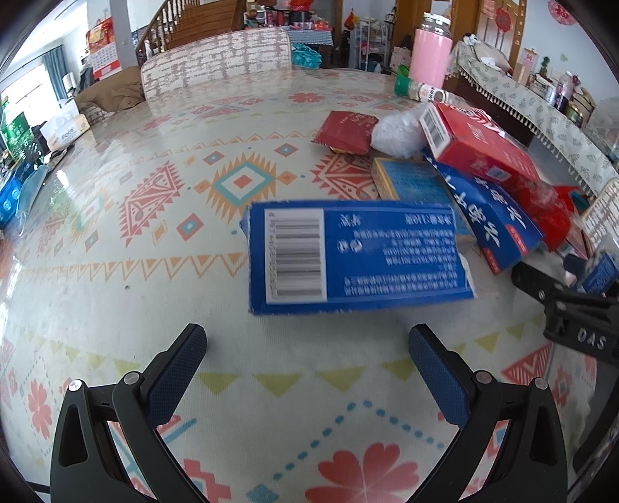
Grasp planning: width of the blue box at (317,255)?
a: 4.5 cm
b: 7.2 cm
a: 4.5 cm
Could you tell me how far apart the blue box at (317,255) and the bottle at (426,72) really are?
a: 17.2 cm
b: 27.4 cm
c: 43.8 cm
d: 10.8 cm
c: 43.8 cm
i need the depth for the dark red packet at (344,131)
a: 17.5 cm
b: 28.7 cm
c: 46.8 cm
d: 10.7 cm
a: 17.5 cm
